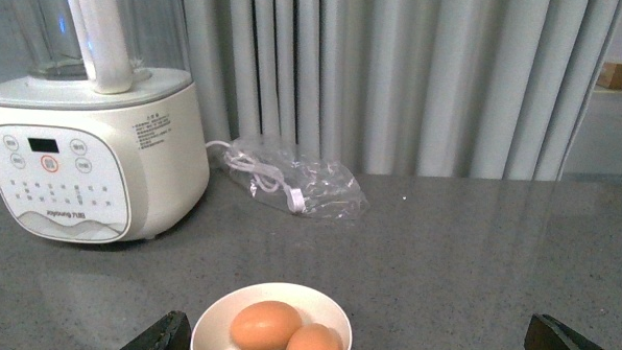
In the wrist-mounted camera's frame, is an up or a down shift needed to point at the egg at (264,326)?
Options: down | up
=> down
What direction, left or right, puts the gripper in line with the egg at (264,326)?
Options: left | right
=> left
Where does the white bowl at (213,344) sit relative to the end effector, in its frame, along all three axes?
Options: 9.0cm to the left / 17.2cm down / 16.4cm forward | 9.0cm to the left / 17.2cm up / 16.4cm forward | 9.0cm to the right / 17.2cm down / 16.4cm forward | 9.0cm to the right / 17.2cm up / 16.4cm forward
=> 9.0cm to the left / 17.2cm down / 16.4cm forward
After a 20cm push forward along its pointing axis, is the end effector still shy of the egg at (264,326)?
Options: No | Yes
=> No
